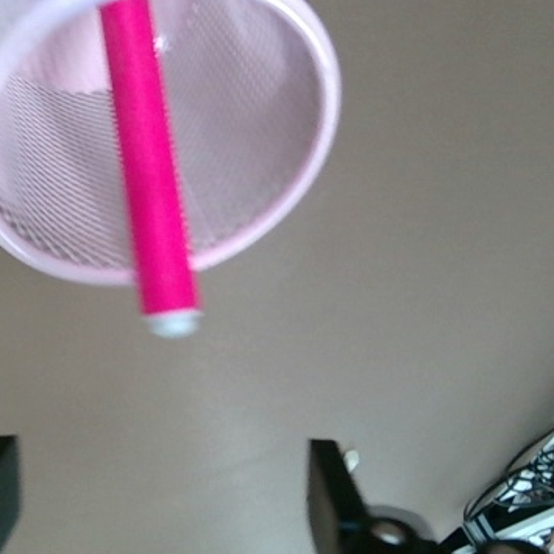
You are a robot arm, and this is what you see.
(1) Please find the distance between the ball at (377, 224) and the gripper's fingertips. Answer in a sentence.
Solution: This photo doesn't show any ball.
(2) What's the horizontal offset of the magenta pen at (147, 178) from the tool tip in this view? Answer in a sentence.
Solution: Relative to the jaws, the side-to-side position of the magenta pen at (147, 178) is 0.4cm left.
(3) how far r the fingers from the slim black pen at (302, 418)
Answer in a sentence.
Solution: I don't see the slim black pen anywhere in the frame.
